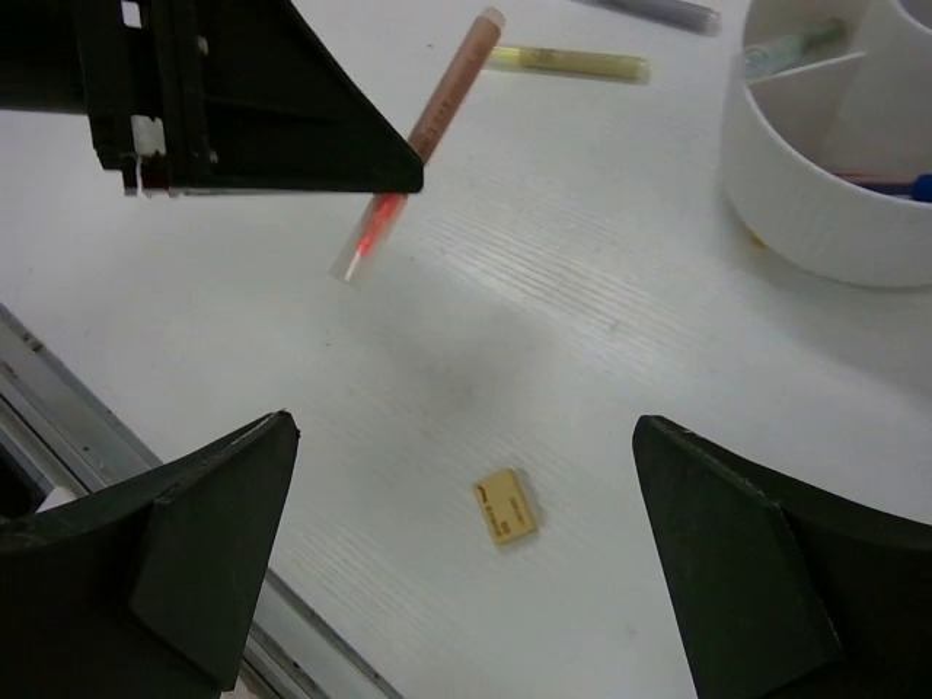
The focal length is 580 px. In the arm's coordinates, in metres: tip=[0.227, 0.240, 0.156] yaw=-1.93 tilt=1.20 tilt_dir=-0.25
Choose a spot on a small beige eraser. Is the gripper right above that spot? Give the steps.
Small beige eraser: at (504, 507)
Going straight down, the gripper lands at: (551, 484)
Gap right in the picture ≈ -0.021 m
Gap up in the picture ≈ -0.011 m
Picture right, in the arm's axes = (cos(yaw), sin(yaw)) = (cos(-1.93), sin(-1.93)) = (-0.352, -0.936)
Picture up, in the arm's axes = (-sin(yaw), cos(yaw)) = (0.936, -0.352)
Move = gap right · picture right + gap up · picture up = -0.021 · (-0.352, -0.936) + (-0.011) · (0.936, -0.352) = (-0.003, 0.024) m
Goal = tip + move = (0.227, 0.240) + (-0.003, 0.024) = (0.224, 0.264) m
Length of the move = √((-0.003)² + 0.024²) = 0.024 m
Lined up (within 0.02 m)? 0.024 ≥ 0.02, so no
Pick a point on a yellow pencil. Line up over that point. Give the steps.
Yellow pencil: at (567, 61)
Going straight down, the gripper lands at: (551, 484)
Gap right in the picture ≈ 0.024 m
Gap up in the picture ≈ 0.261 m
Picture right, in the arm's axes = (cos(yaw), sin(yaw)) = (cos(-1.93), sin(-1.93)) = (-0.352, -0.936)
Picture up, in the arm's axes = (-sin(yaw), cos(yaw)) = (0.936, -0.352)
Move = gap right · picture right + gap up · picture up = 0.024 · (-0.352, -0.936) + 0.261 · (0.936, -0.352) = (0.236, -0.114) m
Goal = tip + move = (0.227, 0.240) + (0.236, -0.114) = (0.463, 0.126) m
Length of the move = √(0.236² + (-0.114)²) = 0.262 m
Lined up before the move (within 0.02 m)? 0.262 ≥ 0.02, so no
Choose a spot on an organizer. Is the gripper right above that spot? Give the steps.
Organizer: at (830, 219)
Going straight down, the gripper lands at: (551, 484)
Gap right in the picture ≈ 0.125 m
Gap up in the picture ≈ 0.092 m
Picture right, in the arm's axes = (cos(yaw), sin(yaw)) = (cos(-1.93), sin(-1.93)) = (-0.352, -0.936)
Picture up, in the arm's axes = (-sin(yaw), cos(yaw)) = (0.936, -0.352)
Move = gap right · picture right + gap up · picture up = 0.125 · (-0.352, -0.936) + 0.092 · (0.936, -0.352) = (0.042, -0.149) m
Goal = tip + move = (0.227, 0.240) + (0.042, -0.149) = (0.269, 0.091) m
Length of the move = √(0.042² + (-0.149)²) = 0.155 m
Lined up (within 0.02 m)? 0.155 ≥ 0.02, so no
